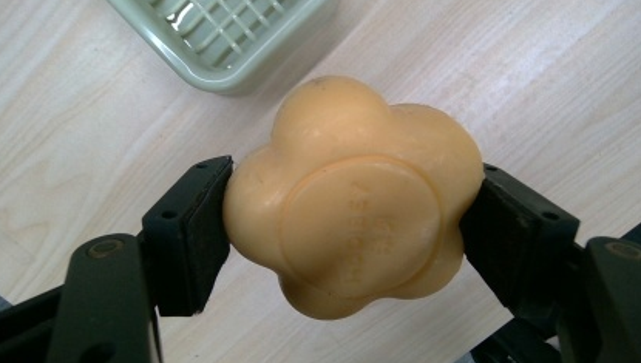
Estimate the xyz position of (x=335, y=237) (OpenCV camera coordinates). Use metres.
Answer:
(0.004, 0.013, 0.077)

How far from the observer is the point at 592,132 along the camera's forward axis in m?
0.179

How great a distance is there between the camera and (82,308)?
0.054m

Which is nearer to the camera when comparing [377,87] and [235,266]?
[377,87]

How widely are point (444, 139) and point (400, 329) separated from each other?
6.53 inches

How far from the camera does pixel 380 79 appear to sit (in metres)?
0.173

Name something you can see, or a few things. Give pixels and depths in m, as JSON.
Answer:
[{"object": "orange soap", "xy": [351, 198], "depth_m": 0.074}]

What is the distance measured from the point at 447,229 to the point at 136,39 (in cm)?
17.3

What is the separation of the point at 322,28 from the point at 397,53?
40 mm

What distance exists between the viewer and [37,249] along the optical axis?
0.195m

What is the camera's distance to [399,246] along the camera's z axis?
79 mm

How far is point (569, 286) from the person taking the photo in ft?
0.230

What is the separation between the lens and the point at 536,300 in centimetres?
7.4

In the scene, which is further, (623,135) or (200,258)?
(623,135)

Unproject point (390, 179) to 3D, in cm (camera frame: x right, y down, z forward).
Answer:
(1.5, 0.0, 7.4)

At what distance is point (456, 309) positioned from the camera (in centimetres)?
20.4

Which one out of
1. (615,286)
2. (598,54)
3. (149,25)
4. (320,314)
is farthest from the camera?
(598,54)

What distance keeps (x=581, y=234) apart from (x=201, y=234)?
214 mm
